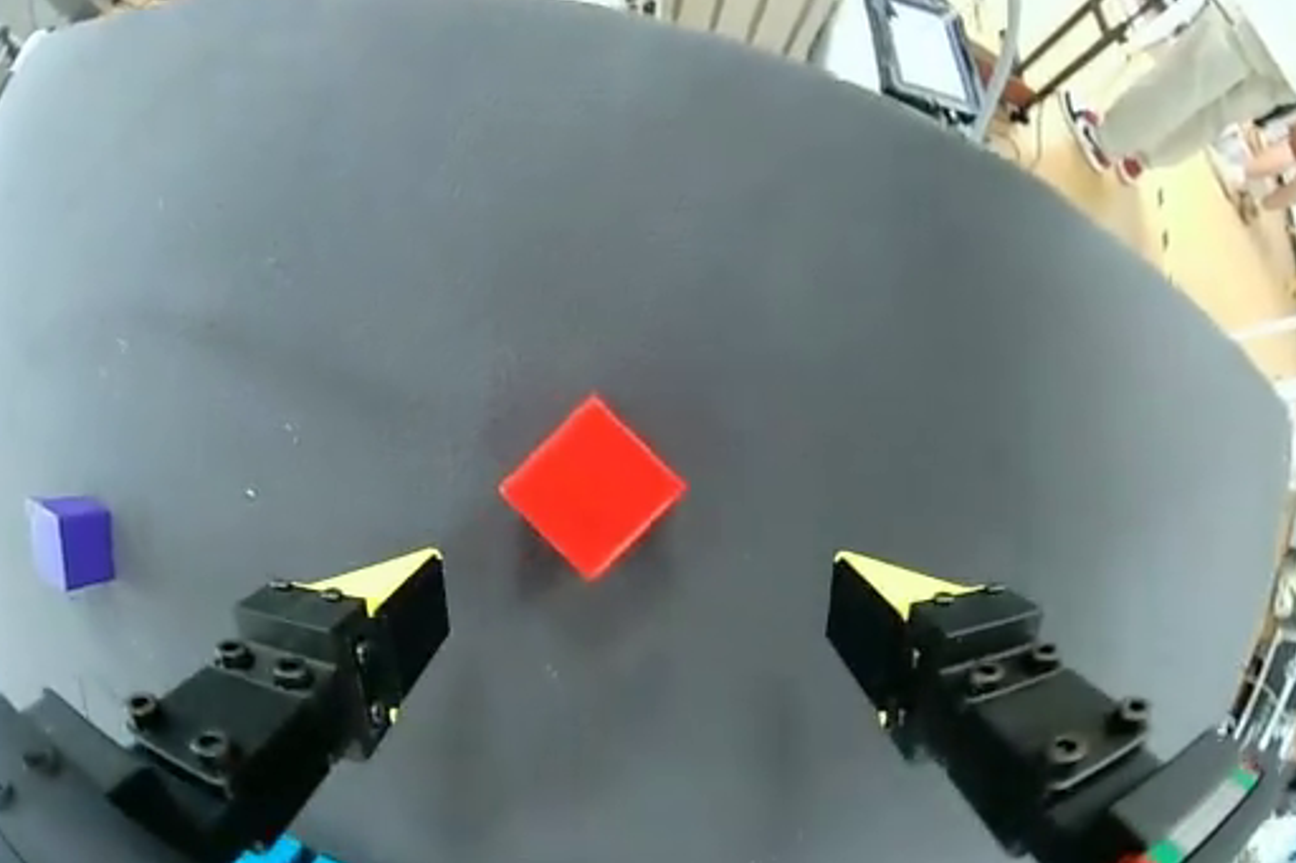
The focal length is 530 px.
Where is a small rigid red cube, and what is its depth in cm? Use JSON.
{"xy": [591, 487], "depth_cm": 11.3}
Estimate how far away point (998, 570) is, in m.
0.145
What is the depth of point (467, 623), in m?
0.135
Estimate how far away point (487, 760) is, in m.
0.130
